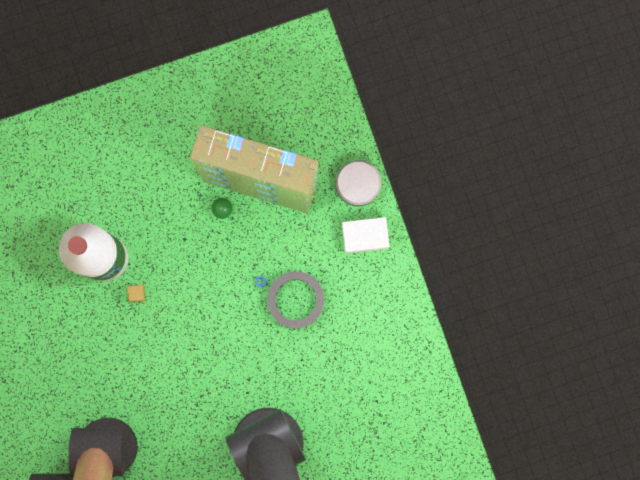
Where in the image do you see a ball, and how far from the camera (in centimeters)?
(221, 208), 250.6 centimeters

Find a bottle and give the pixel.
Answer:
(93, 252)

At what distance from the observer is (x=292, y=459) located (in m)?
2.251

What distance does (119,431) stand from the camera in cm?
236.7

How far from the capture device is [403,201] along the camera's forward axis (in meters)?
3.428

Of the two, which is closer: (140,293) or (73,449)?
(73,449)

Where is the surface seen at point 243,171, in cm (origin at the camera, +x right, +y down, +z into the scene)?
(-12.6, -11.3, 222.9)

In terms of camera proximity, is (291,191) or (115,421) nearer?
(291,191)

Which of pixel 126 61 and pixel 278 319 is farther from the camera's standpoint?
pixel 126 61

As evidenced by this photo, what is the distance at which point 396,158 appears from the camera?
3.437 m

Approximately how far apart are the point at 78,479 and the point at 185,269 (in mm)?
460

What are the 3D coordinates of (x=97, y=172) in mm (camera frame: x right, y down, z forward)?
(-420, -127, 2549)

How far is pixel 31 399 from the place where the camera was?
2.513 meters

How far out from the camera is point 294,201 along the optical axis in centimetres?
240.0

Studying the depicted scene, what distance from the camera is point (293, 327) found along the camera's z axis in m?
2.505

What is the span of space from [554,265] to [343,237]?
1044 millimetres

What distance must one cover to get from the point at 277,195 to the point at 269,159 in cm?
16.5

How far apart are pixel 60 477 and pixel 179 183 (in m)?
0.584

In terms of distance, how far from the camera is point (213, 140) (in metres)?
2.232
